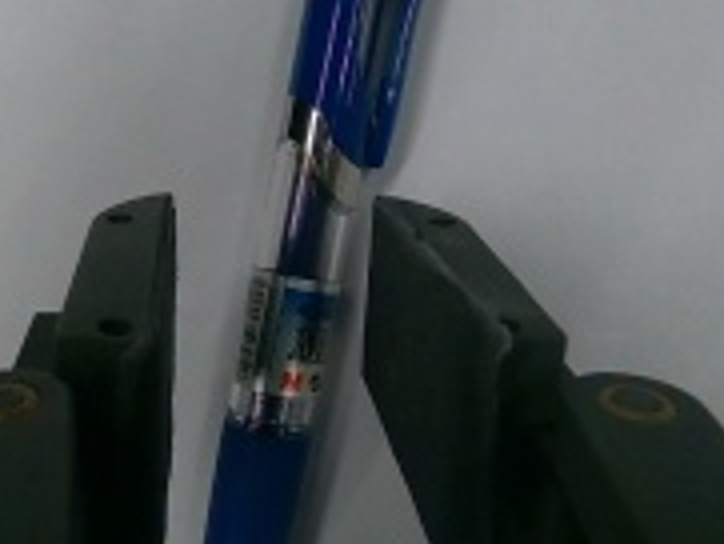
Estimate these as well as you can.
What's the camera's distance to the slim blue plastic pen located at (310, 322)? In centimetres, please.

It's 10.8cm away.

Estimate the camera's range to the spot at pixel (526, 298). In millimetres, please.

82mm, roughly.

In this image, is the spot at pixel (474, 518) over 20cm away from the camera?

No.

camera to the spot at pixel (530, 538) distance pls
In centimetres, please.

The spot at pixel (530, 538) sits about 8.2cm away.

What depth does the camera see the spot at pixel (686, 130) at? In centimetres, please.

That's 11.1cm.

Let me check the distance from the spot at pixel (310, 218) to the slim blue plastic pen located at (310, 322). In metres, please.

Around 0.013m, point to point.

